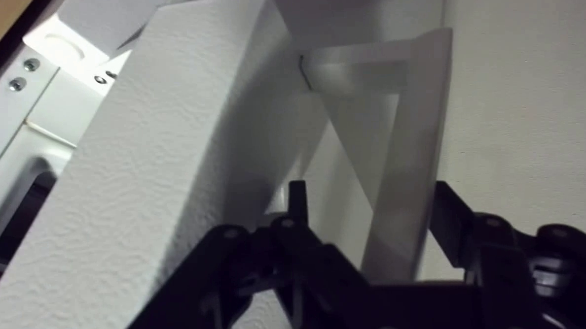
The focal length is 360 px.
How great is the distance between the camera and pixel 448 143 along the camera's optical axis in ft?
3.05

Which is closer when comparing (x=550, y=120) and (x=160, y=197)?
(x=160, y=197)

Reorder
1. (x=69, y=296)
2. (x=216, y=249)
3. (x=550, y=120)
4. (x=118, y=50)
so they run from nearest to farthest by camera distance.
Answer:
1. (x=216, y=249)
2. (x=69, y=296)
3. (x=118, y=50)
4. (x=550, y=120)

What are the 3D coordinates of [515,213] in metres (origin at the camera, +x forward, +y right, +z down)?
(0.762, 0.475, 0.105)

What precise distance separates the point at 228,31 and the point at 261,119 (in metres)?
0.05

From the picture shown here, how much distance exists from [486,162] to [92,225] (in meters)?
0.89

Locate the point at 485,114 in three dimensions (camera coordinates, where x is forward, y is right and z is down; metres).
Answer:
(0.919, 0.494, -0.130)

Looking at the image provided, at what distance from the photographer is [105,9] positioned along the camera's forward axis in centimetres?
27.6

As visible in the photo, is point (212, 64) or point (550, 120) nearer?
point (212, 64)

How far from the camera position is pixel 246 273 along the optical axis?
11.5 cm

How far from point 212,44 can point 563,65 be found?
3.300ft

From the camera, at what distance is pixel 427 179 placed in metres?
0.15

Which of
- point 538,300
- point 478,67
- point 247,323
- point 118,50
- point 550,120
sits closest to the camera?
point 538,300

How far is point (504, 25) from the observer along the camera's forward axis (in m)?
1.02

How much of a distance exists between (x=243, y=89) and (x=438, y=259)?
763 mm

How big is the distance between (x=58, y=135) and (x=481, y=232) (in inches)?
12.93

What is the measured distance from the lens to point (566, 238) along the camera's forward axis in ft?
0.36

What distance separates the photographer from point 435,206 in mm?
155

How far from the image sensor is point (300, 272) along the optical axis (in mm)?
96

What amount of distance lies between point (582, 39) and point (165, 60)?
1081 mm

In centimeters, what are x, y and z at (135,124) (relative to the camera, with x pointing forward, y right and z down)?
(16.6, -7.1, -1.8)

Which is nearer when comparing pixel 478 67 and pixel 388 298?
pixel 388 298

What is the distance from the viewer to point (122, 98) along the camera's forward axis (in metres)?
0.18
